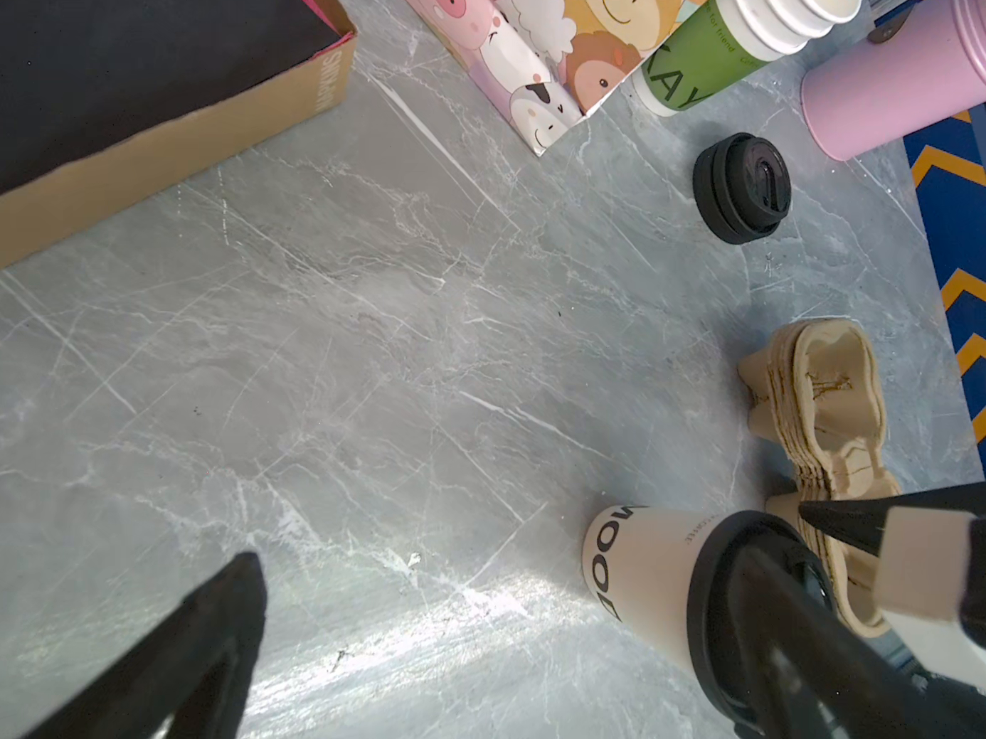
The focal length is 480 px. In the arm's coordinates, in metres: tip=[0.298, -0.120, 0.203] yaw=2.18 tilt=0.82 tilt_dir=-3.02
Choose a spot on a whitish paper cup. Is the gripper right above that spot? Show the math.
Whitish paper cup: pixel (637, 570)
Going straight down, the gripper lands at: (346, 482)
Error right in the picture ≈ 0.154 m
Error up in the picture ≈ -0.047 m
Picture right, in the arm's axes = (cos(yaw), sin(yaw)) = (cos(2.18), sin(2.18)) = (-0.572, 0.820)
Picture up, in the arm's axes = (-sin(yaw), cos(yaw)) = (-0.820, -0.572)
Move = error right × picture right + error up × picture up = 0.154 × (-0.572, 0.820) + (-0.047) × (-0.820, -0.572) = (-0.050, 0.153) m
Goal = tip + move = (0.298, -0.120) + (-0.050, 0.153) = (0.248, 0.033) m
Distance to move = √((-0.050)² + 0.153²) = 0.161 m
Lined up (within 0.02 m)? 0.161 ≥ 0.02, so no
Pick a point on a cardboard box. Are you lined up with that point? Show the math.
Cardboard box: pixel (144, 168)
Going straight down, the gripper lands at: (346, 482)
Error right in the picture ≈ -0.102 m
Error up in the picture ≈ 0.133 m
Picture right, in the arm's axes = (cos(yaw), sin(yaw)) = (cos(2.18), sin(2.18)) = (-0.572, 0.820)
Picture up, in the arm's axes = (-sin(yaw), cos(yaw)) = (-0.820, -0.572)
Move = error right × picture right + error up × picture up = -0.102 × (-0.572, 0.820) + 0.133 × (-0.820, -0.572) = (-0.051, -0.160) m
Goal = tip + move = (0.298, -0.120) + (-0.051, -0.160) = (0.247, -0.280) m
Distance to move = √((-0.051)² + (-0.160)²) = 0.168 m
Lined up (within 0.02 m)? 0.168 ≥ 0.02, so no
